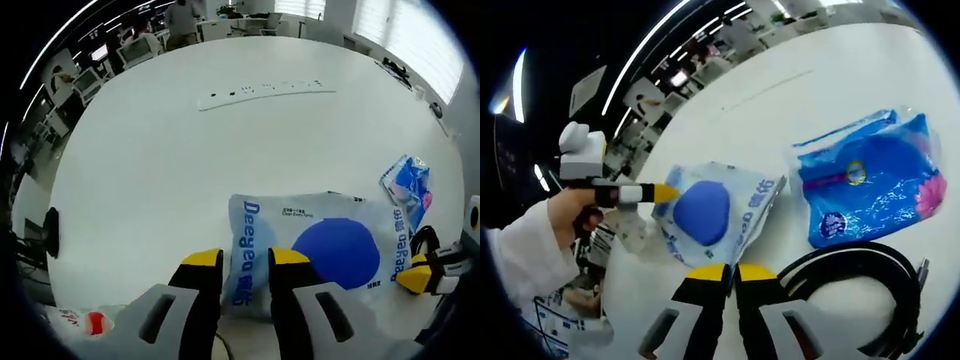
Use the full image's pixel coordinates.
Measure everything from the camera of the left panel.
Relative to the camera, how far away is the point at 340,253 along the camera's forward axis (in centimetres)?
11.6

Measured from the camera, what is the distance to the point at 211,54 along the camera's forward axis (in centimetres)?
38.5

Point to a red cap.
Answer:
[90, 323]

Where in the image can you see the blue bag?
(411, 187)

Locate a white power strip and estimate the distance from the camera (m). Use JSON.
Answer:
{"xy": [262, 94], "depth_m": 0.247}

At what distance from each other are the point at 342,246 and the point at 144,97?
42.9 centimetres

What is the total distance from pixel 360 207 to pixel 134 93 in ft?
1.667

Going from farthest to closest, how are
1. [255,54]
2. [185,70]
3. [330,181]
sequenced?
[255,54] → [185,70] → [330,181]

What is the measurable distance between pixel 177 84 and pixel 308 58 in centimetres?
40.4

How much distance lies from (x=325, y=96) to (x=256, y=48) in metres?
0.337

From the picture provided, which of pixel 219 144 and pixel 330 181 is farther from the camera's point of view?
pixel 219 144

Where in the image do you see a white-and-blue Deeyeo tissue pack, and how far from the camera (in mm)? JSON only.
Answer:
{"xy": [323, 247], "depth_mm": 120}

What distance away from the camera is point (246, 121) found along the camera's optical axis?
21.1 centimetres

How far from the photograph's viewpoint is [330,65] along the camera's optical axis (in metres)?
0.360

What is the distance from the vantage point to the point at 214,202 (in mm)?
156

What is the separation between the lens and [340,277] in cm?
10.5

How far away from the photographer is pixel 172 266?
0.408ft

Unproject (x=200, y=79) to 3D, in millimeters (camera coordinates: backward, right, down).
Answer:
(-285, -97, -214)

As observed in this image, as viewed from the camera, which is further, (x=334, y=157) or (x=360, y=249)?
(x=334, y=157)

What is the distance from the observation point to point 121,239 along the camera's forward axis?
0.133 m

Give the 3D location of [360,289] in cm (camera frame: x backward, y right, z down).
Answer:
(-9.8, 11.6, 11.1)
